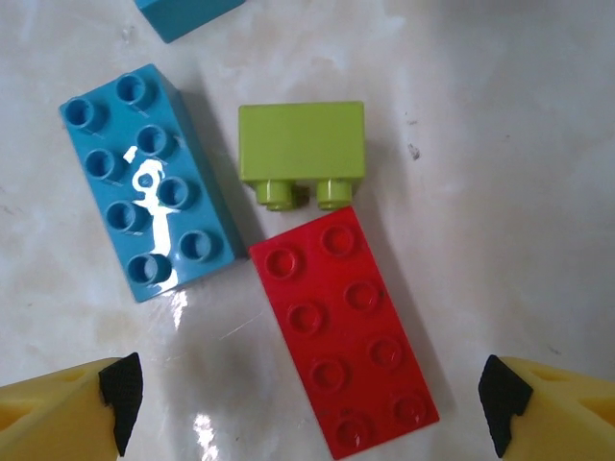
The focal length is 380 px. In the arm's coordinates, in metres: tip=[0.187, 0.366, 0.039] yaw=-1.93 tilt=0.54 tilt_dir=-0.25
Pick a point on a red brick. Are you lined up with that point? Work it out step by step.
Red brick: pixel (344, 331)
Going straight down, the gripper lands at: (312, 368)
Error right in the image ~ 0.008 m
Error up in the image ~ 0.009 m
Image right, in the arm's axes = (cos(yaw), sin(yaw)) = (cos(-1.93), sin(-1.93)) = (-0.352, -0.936)
Image up, in the arm's axes = (-sin(yaw), cos(yaw)) = (0.936, -0.352)
Move = error right * image right + error up * image up = 0.008 * (-0.352, -0.936) + 0.009 * (0.936, -0.352) = (0.006, -0.011) m
Target = tip + move = (0.187, 0.366) + (0.006, -0.011) = (0.193, 0.355) m
Length of the move = sqrt(0.006**2 + (-0.011)**2) = 0.013 m
Lined up (within 0.02 m)? 0.013 < 0.02, so yes
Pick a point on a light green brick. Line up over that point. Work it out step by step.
Light green brick: pixel (303, 144)
Going straight down, the gripper lands at: (312, 368)
Error right in the image ~ -0.001 m
Error up in the image ~ 0.057 m
Image right, in the arm's axes = (cos(yaw), sin(yaw)) = (cos(-1.93), sin(-1.93)) = (-0.352, -0.936)
Image up, in the arm's axes = (-sin(yaw), cos(yaw)) = (0.936, -0.352)
Move = error right * image right + error up * image up = -0.001 * (-0.352, -0.936) + 0.057 * (0.936, -0.352) = (0.054, -0.019) m
Target = tip + move = (0.187, 0.366) + (0.054, -0.019) = (0.241, 0.347) m
Length of the move = sqrt(0.054**2 + (-0.019)**2) = 0.057 m
Lined up already (within 0.02 m)? 0.057 >= 0.02, so no
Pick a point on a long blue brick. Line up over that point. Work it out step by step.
Long blue brick: pixel (149, 182)
Going straight down, the gripper lands at: (312, 368)
Error right in the image ~ -0.047 m
Error up in the image ~ 0.052 m
Image right, in the arm's axes = (cos(yaw), sin(yaw)) = (cos(-1.93), sin(-1.93)) = (-0.352, -0.936)
Image up, in the arm's axes = (-sin(yaw), cos(yaw)) = (0.936, -0.352)
Move = error right * image right + error up * image up = -0.047 * (-0.352, -0.936) + 0.052 * (0.936, -0.352) = (0.065, 0.026) m
Target = tip + move = (0.187, 0.366) + (0.065, 0.026) = (0.252, 0.392) m
Length of the move = sqrt(0.065**2 + 0.026**2) = 0.070 m
Lined up already (within 0.02 m)? 0.070 >= 0.02, so no
